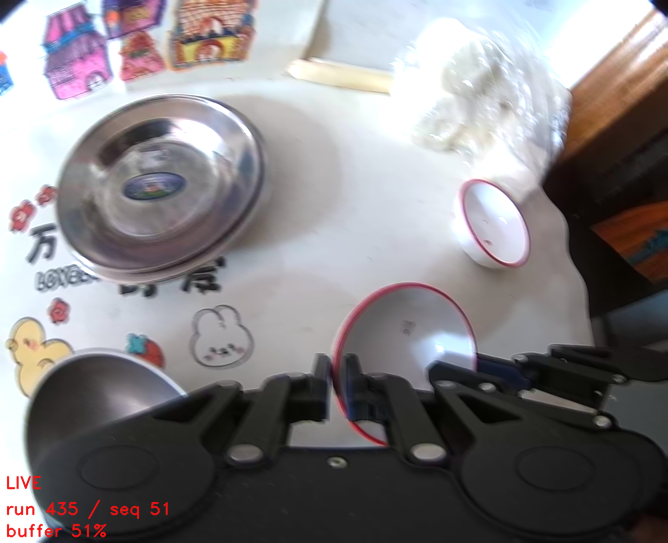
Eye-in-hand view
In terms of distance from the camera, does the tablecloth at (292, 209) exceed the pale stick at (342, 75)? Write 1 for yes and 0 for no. 0
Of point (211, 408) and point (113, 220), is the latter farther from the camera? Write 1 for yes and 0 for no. 1
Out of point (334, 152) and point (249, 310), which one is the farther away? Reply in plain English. Point (334, 152) is deeper.
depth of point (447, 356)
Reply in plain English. 18.1 cm from the camera.
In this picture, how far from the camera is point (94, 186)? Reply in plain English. That's 17.4 cm.
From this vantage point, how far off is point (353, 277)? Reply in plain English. 23.7 cm or so.
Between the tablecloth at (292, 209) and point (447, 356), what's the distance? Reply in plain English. Around 15.7 cm.
